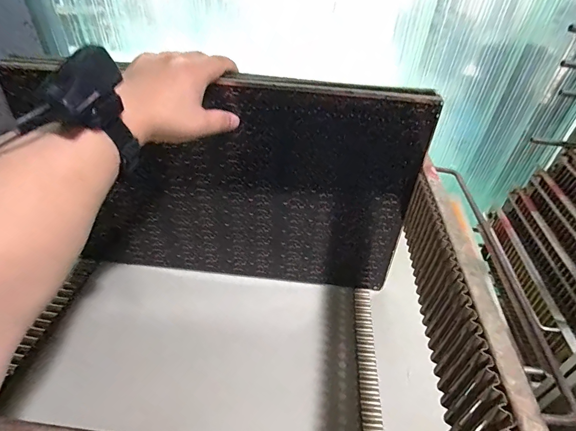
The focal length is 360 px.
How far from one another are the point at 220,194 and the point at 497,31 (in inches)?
47.60

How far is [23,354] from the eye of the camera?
0.46m

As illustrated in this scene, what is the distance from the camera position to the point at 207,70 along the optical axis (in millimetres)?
394

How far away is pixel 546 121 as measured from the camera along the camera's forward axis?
4.531 feet

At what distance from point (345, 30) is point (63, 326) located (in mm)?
1475

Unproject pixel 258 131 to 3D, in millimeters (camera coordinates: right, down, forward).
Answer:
(-36, -99, 447)

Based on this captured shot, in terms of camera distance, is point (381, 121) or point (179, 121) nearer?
point (179, 121)

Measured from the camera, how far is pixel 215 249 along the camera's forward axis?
56.6 centimetres

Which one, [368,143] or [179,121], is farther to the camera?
[368,143]

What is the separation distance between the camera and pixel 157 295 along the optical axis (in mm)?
549

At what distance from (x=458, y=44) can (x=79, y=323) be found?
1376mm

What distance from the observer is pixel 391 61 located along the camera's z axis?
60.97 inches

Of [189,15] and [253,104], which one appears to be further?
[189,15]

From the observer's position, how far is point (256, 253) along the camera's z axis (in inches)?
22.15

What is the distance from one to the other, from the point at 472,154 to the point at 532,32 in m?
0.42

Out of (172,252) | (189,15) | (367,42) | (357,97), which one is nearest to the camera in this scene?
(357,97)

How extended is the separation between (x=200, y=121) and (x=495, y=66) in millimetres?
1291

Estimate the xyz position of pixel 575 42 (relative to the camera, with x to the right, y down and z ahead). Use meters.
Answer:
(0.921, -0.548, 1.226)

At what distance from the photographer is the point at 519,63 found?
127.9 centimetres

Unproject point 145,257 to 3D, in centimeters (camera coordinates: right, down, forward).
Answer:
(-23.6, 7.1, 58.8)

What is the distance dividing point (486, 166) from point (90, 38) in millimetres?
1540

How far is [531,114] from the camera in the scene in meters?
1.37

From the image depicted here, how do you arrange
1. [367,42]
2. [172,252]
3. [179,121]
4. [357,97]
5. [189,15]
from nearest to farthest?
1. [179,121]
2. [357,97]
3. [172,252]
4. [189,15]
5. [367,42]
